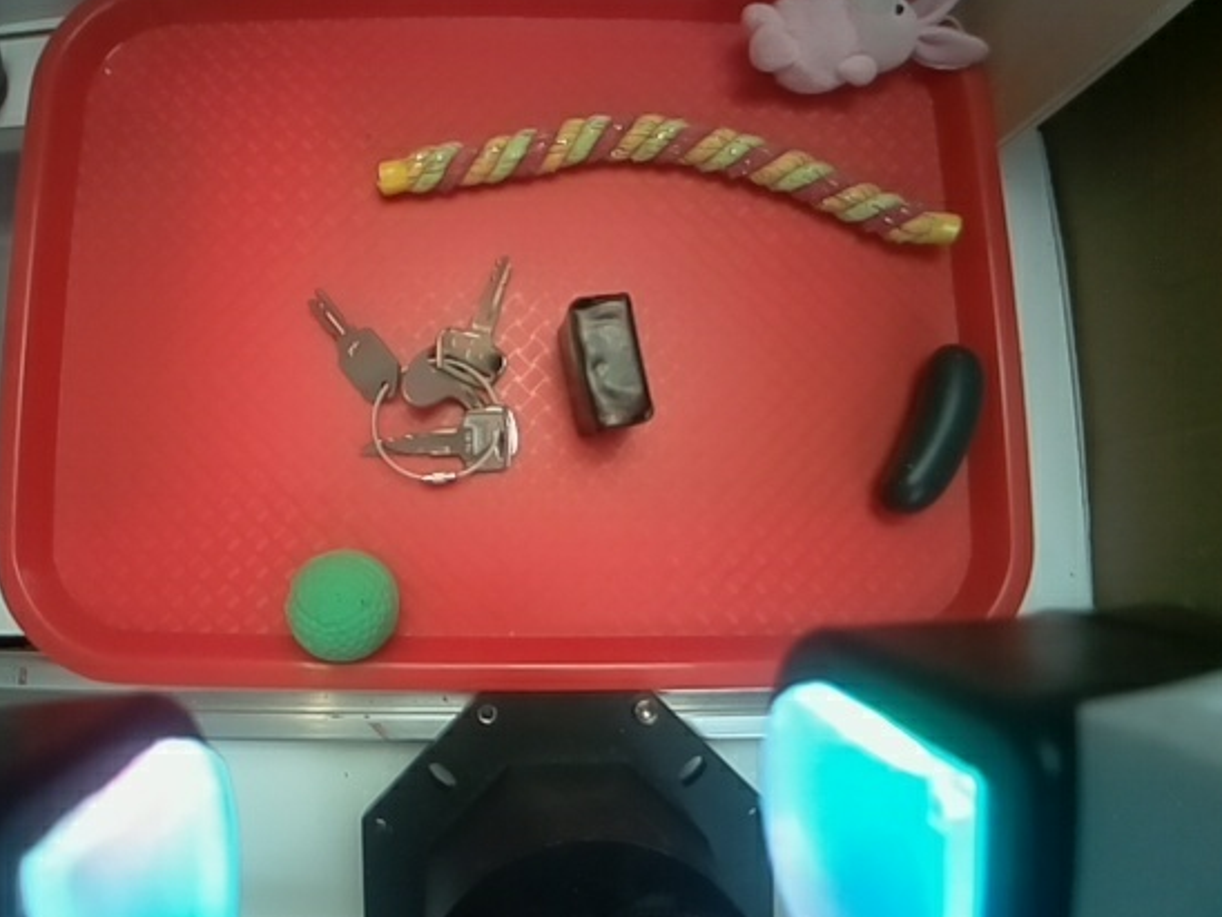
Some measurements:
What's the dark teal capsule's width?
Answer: 25 millimetres
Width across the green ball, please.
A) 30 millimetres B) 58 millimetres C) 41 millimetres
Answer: C) 41 millimetres
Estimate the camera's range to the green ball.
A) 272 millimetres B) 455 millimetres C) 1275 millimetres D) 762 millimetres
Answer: A) 272 millimetres
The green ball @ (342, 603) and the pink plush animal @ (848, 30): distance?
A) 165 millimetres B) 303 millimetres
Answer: B) 303 millimetres
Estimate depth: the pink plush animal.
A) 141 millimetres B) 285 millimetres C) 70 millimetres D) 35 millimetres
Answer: B) 285 millimetres
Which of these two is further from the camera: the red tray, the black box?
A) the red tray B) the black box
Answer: A) the red tray
